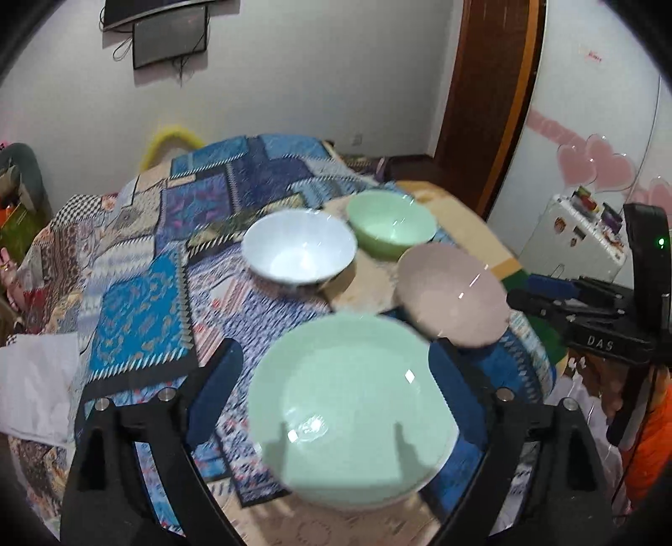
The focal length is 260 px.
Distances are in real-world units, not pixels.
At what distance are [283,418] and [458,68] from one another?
2.458 m

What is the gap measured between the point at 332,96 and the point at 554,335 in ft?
5.671

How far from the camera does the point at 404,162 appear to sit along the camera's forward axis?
2148 mm

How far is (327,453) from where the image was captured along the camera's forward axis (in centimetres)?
18.3

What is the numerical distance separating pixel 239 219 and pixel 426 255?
0.353 metres

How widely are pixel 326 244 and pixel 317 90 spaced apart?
148.2 centimetres

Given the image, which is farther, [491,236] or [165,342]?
[491,236]

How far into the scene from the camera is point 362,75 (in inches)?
54.55

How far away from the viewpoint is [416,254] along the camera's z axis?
323 millimetres

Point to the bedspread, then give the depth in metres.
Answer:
[143, 303], 0.291 metres

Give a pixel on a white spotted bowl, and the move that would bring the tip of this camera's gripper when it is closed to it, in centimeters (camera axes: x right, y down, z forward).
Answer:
[300, 252], offset (-5.2, -6.2, 24.2)

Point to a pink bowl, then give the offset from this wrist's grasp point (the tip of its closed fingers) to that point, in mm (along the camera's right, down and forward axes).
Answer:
(452, 296), offset (160, 0, 201)

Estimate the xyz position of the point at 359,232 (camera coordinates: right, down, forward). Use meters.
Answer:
(0.033, -0.057, 0.370)

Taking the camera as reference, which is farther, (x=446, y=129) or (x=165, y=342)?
(x=446, y=129)

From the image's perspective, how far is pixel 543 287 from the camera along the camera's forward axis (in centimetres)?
19.1

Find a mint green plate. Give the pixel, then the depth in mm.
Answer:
(353,412), 217 mm

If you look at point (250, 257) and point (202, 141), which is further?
point (202, 141)

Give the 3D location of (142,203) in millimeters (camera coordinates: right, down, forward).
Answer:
(-554, -192, 562)

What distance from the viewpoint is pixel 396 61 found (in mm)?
1391

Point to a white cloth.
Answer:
[34, 378]

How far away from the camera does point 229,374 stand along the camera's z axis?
0.094 m

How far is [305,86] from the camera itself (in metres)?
1.288

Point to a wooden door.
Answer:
[483,105]
